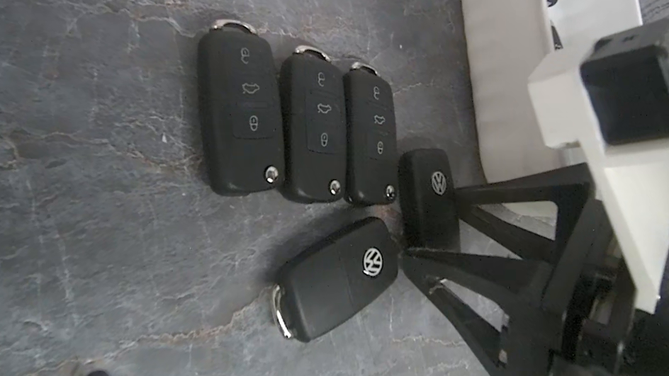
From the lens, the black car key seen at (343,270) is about 21.1 cm away.
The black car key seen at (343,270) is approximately 3.5 cm in width.
